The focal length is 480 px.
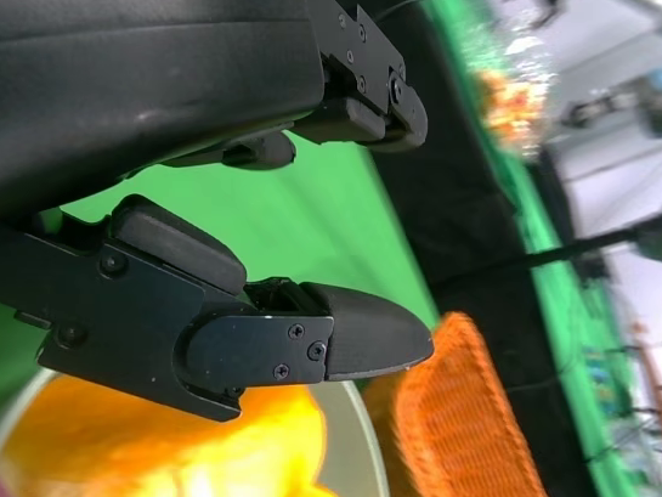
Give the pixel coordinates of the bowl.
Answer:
[360,455]

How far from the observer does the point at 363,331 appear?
101 mm

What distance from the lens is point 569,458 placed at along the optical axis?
2.925 feet

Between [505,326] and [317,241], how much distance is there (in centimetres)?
56.3

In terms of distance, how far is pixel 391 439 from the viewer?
0.330 m

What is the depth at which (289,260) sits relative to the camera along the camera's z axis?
406mm

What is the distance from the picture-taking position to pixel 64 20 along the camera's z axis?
0.153 ft

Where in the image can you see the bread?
(170, 455)

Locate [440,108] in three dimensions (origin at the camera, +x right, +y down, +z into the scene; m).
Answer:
(0.188, -0.240, 0.811)

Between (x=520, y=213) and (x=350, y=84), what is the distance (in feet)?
2.691

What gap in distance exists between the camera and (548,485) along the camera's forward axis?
0.914 meters

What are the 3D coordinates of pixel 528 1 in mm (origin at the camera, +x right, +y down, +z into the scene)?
(386, -481, 905)

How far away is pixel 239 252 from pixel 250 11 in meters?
0.309

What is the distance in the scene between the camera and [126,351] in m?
0.076

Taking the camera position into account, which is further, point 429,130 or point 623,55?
point 623,55

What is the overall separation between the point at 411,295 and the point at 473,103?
1.430 feet

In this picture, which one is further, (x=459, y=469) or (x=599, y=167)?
(x=599, y=167)

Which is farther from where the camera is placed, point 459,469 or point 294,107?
point 459,469

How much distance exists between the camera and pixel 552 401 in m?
0.877
